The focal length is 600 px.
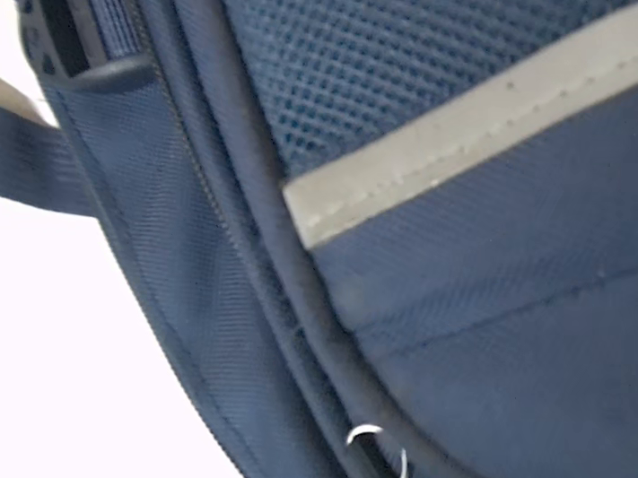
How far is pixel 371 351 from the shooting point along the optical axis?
0.09 meters

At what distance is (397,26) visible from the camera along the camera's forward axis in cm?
7.8

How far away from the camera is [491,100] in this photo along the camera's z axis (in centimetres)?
7.3

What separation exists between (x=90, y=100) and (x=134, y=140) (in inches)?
0.48

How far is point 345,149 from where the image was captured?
0.08 meters

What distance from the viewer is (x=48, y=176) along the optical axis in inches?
8.55

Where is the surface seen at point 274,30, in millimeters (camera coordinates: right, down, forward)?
(-5, -27, 88)

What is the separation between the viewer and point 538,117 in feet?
0.23

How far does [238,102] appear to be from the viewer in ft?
0.30

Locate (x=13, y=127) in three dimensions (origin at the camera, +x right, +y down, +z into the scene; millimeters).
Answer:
(-85, -32, 218)

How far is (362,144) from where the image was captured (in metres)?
0.08

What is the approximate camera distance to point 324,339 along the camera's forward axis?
0.09 metres

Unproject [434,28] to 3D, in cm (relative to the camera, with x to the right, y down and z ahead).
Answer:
(1.5, -2.5, 7.6)

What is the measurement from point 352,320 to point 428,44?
3.7 centimetres

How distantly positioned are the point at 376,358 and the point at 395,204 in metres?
0.02
